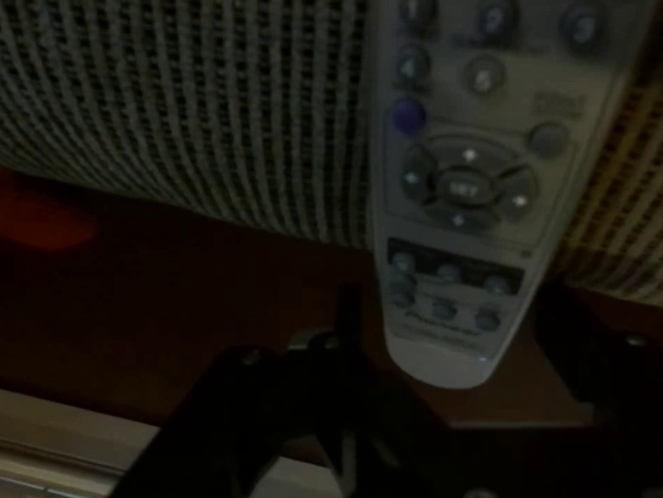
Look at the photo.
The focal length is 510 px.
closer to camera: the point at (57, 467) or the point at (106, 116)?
The point at (106, 116) is nearer the lens.
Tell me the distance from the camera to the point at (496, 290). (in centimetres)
That's 12.8 cm.
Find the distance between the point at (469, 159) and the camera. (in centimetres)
The camera is 10.4 cm from the point at (469, 159).
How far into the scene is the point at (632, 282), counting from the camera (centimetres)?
Somewhere near 13.8 cm.
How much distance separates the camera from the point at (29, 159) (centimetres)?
Its depth is about 16.3 cm.
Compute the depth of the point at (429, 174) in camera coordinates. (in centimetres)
Roughly 11.0 cm from the viewpoint.
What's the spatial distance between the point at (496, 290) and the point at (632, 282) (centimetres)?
Looks like 4.4 cm.
